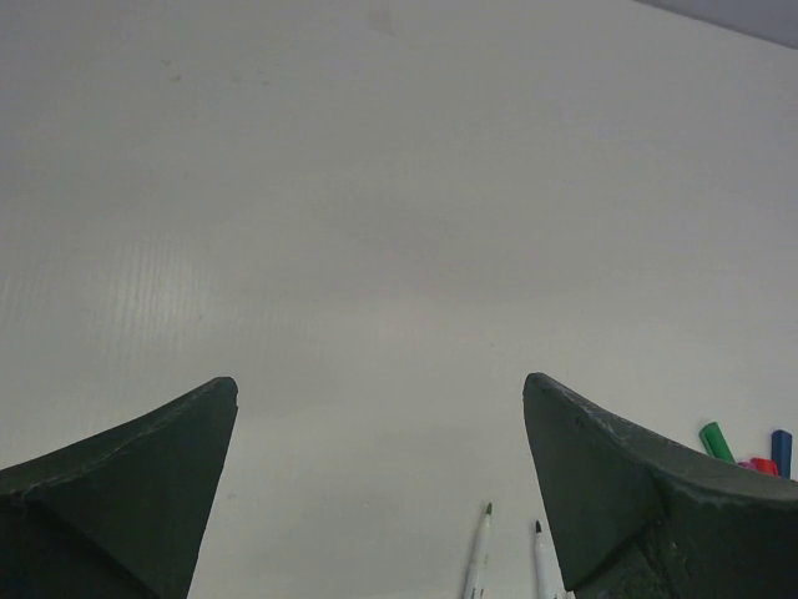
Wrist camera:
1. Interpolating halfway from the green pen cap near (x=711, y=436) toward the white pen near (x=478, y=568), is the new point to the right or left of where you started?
Left.
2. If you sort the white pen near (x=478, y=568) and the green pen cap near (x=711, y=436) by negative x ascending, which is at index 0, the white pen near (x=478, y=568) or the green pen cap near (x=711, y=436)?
The green pen cap.
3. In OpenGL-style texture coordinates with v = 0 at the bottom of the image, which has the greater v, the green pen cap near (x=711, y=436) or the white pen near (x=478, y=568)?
The green pen cap.
